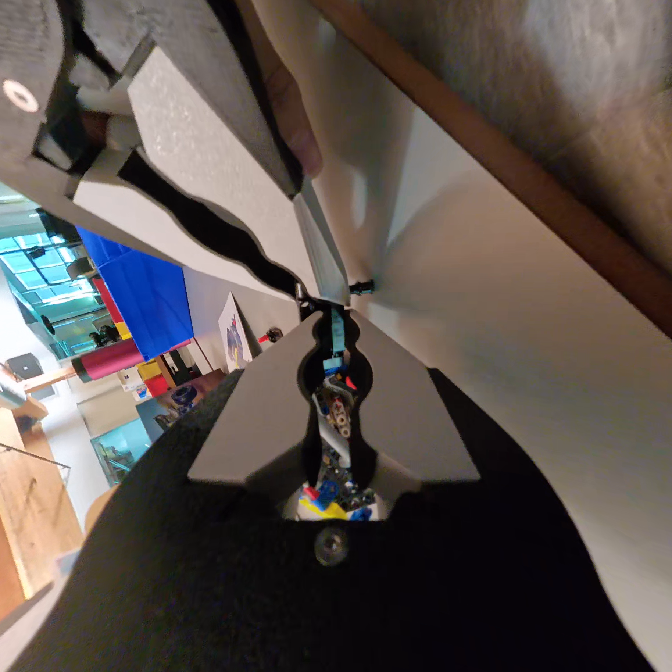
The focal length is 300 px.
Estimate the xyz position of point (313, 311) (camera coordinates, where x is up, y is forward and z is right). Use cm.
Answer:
(1.1, 13.7, -1.0)

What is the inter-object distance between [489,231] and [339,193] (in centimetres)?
7.6

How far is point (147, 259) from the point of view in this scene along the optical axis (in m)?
0.414

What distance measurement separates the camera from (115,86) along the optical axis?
7.0 cm

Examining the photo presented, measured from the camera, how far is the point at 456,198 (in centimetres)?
10.3

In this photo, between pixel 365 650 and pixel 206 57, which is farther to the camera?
pixel 206 57

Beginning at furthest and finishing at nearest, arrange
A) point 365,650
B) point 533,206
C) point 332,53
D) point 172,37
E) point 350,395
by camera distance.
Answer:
point 350,395 → point 332,53 → point 533,206 → point 172,37 → point 365,650

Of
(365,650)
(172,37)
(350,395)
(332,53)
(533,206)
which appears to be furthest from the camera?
(350,395)

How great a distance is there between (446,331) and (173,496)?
0.111 m

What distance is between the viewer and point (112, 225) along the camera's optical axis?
4.15 inches

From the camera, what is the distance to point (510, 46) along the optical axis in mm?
125

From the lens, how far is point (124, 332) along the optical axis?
189.5 cm

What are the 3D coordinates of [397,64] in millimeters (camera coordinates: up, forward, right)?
(100, 111, 23)

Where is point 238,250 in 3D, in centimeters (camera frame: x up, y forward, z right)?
(3.4, 11.9, -3.9)

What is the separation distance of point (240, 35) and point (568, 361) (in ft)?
0.404

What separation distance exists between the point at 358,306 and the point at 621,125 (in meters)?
0.115

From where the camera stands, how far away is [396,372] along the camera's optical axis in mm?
94

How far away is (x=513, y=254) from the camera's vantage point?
96 mm

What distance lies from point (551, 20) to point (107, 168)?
0.152 m

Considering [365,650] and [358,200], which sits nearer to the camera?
[365,650]

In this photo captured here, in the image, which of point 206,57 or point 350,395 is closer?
point 206,57

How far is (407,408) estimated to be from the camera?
0.266ft

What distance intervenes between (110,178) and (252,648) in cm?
11.7
